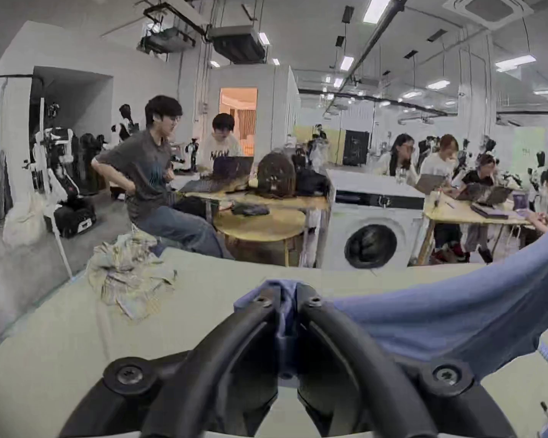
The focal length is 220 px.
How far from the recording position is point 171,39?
11.531 ft

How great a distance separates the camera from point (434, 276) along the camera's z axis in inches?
32.15

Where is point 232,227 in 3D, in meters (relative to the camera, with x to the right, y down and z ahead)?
(-0.309, 0.065, 1.597)

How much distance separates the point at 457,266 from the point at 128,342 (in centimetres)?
142.9

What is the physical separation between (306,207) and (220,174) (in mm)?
684

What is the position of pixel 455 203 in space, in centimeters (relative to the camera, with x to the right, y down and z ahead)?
(143.5, -7.7, 132.2)

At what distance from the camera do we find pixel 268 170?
124.0 cm

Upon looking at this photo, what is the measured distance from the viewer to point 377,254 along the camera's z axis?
1.31 metres

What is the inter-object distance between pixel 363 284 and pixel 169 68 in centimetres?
648.3

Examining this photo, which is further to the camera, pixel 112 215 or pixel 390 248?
pixel 112 215

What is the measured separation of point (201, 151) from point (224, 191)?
0.79m

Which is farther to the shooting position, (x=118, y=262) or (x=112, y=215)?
(x=112, y=215)

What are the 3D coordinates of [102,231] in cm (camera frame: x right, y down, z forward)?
(-206.3, 21.4, 211.7)

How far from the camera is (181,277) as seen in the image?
79.8 cm

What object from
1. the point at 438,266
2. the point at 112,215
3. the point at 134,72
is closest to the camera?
the point at 438,266

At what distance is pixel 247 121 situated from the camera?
5617 millimetres

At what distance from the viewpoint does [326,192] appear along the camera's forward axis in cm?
136.1

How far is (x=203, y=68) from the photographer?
4.77m

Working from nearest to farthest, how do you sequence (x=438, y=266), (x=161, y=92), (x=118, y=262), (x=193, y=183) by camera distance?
(x=118, y=262)
(x=438, y=266)
(x=193, y=183)
(x=161, y=92)

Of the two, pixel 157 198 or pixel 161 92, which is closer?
pixel 157 198

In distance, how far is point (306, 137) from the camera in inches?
241.15

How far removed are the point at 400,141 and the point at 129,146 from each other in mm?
2170

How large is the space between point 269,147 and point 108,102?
4209 mm
